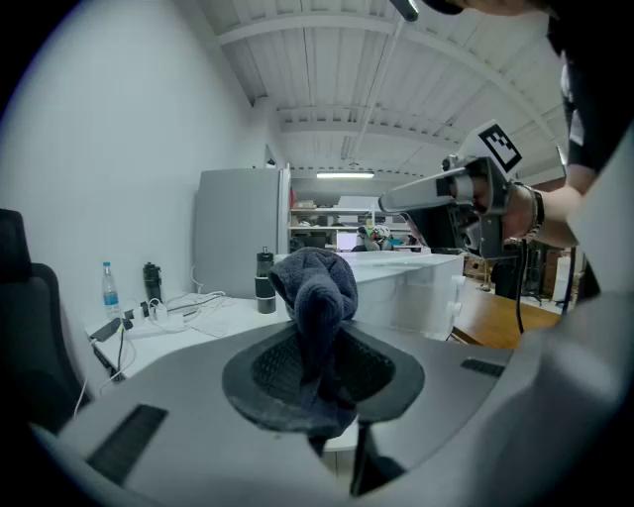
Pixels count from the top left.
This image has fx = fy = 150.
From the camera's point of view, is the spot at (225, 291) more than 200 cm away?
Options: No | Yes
No

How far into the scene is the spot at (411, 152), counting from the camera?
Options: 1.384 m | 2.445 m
2.445 m

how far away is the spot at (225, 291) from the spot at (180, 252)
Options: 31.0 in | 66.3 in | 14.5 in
14.5 in

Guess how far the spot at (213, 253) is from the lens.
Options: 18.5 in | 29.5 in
29.5 in

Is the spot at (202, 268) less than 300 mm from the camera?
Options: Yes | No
No

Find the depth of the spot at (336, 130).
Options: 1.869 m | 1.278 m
1.869 m

